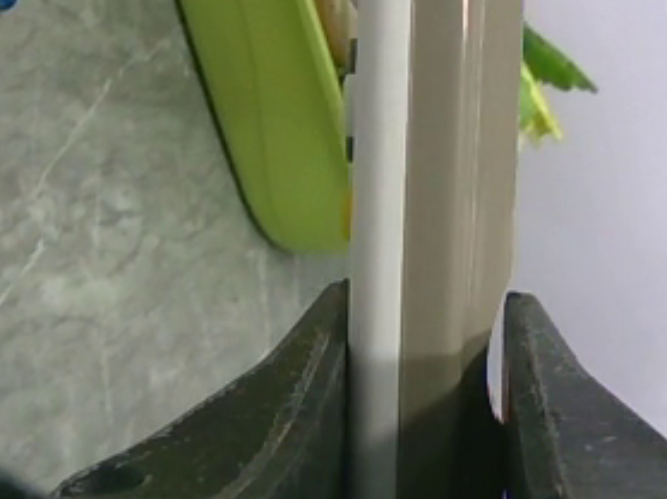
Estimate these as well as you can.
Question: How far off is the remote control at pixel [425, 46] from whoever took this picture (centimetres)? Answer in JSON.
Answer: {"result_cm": 10.8}

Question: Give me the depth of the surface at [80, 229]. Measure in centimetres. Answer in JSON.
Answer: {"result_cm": 39.6}

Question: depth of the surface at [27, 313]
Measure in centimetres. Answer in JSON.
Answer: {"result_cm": 35.2}

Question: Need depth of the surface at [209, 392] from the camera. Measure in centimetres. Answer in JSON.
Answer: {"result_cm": 46.2}

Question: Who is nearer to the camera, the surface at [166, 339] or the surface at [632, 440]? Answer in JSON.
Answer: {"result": "surface at [632, 440]"}

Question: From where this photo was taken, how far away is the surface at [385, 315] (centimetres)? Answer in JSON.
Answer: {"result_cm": 11.4}

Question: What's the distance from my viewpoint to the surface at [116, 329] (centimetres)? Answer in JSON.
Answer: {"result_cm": 40.2}

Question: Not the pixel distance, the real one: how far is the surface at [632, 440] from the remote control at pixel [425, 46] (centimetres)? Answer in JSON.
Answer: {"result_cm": 5.0}

